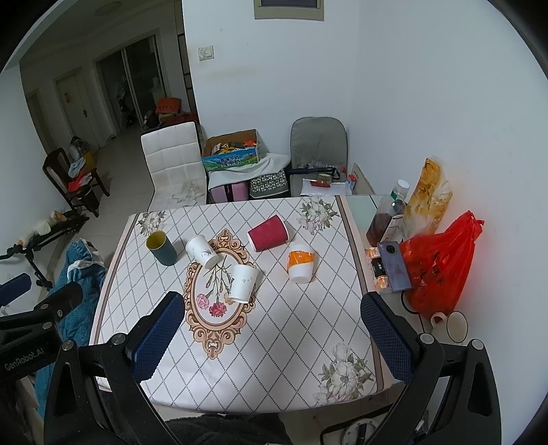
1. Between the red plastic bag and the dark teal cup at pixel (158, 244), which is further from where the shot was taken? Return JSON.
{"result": "dark teal cup"}
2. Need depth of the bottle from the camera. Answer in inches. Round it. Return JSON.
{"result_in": 23}
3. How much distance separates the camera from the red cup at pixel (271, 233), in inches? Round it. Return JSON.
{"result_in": 25}
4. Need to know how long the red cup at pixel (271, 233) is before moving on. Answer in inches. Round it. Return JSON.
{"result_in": 5}
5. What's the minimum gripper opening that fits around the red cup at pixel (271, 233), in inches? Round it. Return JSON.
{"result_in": 3}
